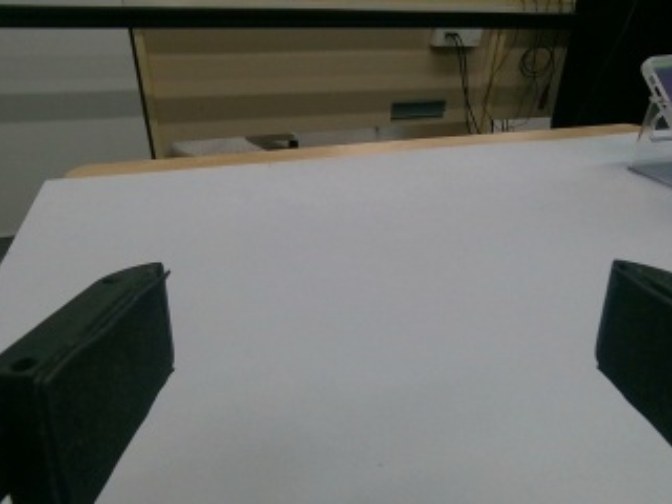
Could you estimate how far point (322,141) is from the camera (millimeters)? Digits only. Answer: 1583
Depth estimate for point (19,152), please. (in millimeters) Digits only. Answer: 1278
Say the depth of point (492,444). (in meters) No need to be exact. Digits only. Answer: 0.18
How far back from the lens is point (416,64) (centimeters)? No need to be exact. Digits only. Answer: 154
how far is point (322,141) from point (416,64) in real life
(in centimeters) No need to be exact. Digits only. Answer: 41
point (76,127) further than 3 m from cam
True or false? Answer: False.
